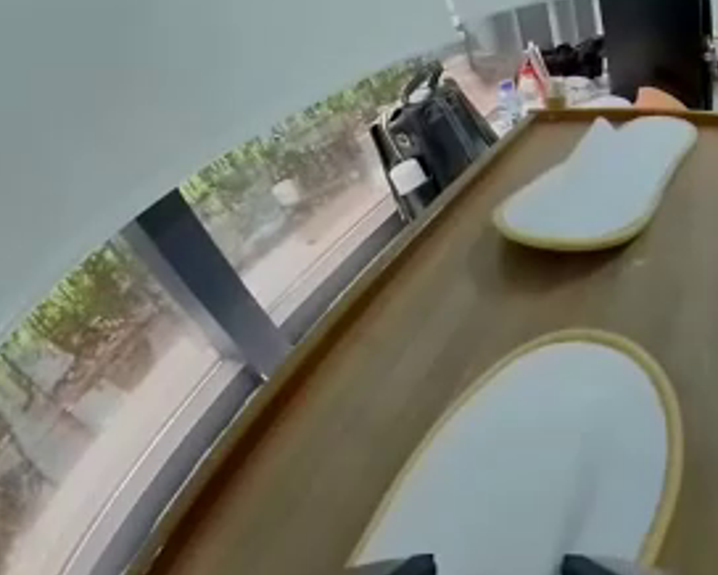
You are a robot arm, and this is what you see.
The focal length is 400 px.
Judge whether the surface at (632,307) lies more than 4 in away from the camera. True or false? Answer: true
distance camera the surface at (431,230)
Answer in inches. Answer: 12.8 in or so.
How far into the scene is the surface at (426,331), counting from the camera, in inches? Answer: About 9.4 in from the camera.
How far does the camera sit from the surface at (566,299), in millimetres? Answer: The surface at (566,299) sits about 214 mm away.
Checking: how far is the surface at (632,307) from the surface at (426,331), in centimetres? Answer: About 12.3 cm, straight-line.
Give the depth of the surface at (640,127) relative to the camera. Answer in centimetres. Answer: It's roughly 32.9 cm from the lens.
